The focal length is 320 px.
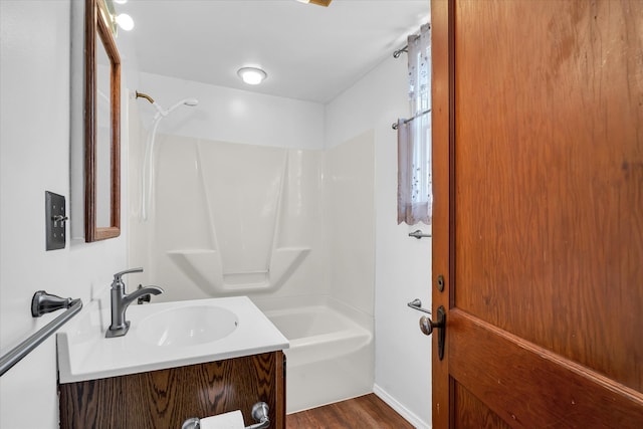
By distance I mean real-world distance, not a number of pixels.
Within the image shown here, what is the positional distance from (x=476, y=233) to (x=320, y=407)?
1.83m

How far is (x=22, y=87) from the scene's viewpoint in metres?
0.58

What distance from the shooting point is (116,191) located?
4.31ft

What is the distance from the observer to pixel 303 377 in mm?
2115

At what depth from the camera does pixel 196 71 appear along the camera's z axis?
2525 millimetres

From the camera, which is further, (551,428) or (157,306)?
(157,306)

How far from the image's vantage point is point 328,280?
10.3 feet

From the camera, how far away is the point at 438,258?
102cm

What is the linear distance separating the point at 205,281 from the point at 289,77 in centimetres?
182

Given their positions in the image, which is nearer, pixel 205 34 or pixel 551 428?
pixel 551 428

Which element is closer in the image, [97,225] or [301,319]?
[97,225]

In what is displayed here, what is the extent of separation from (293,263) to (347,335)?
0.91 meters

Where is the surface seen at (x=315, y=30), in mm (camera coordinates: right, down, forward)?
(-34, -1136, 1984)

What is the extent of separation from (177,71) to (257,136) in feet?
2.62

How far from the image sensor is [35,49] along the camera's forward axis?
634mm

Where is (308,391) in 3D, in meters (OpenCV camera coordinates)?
(-0.08, 1.17, 2.12)

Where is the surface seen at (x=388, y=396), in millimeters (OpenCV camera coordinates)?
(462, 1256, 2219)

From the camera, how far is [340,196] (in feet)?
9.61

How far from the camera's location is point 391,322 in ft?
7.36

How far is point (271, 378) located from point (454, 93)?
1044 millimetres

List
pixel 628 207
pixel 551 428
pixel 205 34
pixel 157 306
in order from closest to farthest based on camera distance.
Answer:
pixel 628 207 → pixel 551 428 → pixel 157 306 → pixel 205 34

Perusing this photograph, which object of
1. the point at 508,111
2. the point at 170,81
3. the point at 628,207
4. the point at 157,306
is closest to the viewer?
the point at 628,207

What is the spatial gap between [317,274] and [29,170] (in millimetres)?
2635
